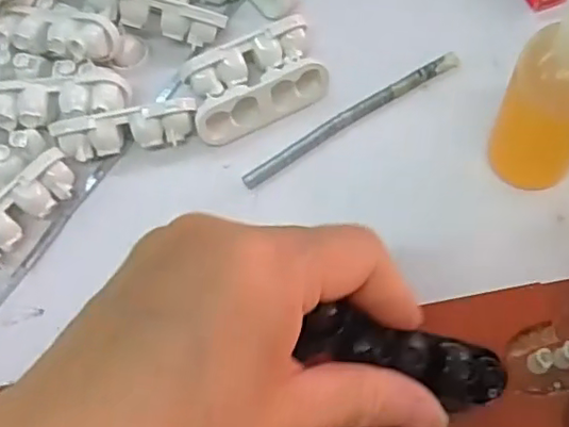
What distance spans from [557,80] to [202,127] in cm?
14.7

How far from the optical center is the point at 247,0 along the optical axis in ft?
1.084

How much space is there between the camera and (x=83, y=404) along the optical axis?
6.27 inches

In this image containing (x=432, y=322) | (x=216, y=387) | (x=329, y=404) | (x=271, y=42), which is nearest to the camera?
(x=216, y=387)

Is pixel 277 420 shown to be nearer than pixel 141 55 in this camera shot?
Yes

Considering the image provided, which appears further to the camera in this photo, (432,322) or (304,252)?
(432,322)

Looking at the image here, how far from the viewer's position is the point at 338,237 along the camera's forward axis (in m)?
0.173

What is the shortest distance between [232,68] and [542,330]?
0.174 metres

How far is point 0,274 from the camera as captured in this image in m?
0.280

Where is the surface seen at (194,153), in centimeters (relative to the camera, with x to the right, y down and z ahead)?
(-4.0, -2.6, 29.8)

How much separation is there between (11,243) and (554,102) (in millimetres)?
222

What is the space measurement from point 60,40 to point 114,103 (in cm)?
4.0

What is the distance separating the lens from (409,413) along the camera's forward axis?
19.4 centimetres

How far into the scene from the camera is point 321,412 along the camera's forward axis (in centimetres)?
18.1

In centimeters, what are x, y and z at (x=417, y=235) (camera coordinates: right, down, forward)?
(5.7, 1.0, 27.5)

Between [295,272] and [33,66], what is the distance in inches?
8.04

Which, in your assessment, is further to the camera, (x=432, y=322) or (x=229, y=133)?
(x=229, y=133)

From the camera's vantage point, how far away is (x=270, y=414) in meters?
0.168

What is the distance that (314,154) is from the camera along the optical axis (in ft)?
0.956

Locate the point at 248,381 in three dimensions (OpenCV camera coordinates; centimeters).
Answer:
(-0.9, 4.1, 15.9)

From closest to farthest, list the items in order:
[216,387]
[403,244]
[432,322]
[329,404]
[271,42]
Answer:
[216,387] < [329,404] < [432,322] < [403,244] < [271,42]

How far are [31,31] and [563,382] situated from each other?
0.890 feet

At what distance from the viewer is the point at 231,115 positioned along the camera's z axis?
29.3 centimetres
